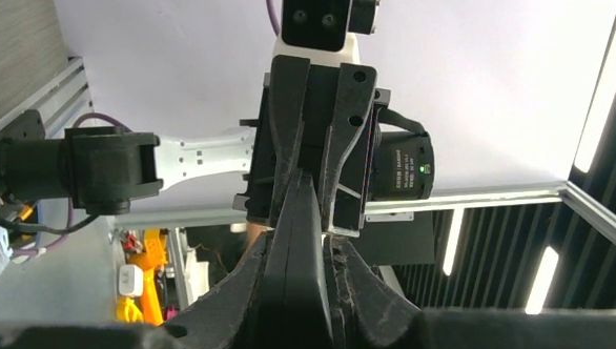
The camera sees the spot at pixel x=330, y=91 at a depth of 0.28 m.
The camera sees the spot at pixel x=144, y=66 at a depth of 0.73 m.
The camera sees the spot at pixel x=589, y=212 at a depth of 0.87 m.
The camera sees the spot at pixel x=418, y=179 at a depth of 0.35 m.
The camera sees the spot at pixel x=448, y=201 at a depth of 0.92 m.
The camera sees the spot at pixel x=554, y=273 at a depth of 2.78 m.
